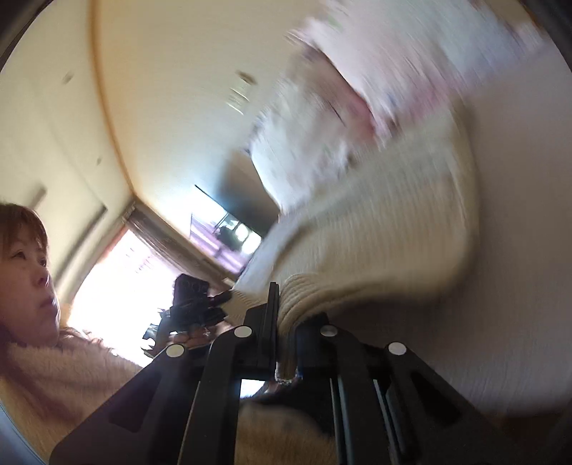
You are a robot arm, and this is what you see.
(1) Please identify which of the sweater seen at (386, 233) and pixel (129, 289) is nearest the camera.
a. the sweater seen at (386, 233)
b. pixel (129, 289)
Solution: a. the sweater seen at (386, 233)
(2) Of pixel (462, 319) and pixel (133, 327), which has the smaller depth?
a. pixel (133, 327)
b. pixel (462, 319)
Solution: b. pixel (462, 319)
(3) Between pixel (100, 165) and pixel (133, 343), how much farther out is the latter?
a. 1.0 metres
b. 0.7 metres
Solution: a. 1.0 metres
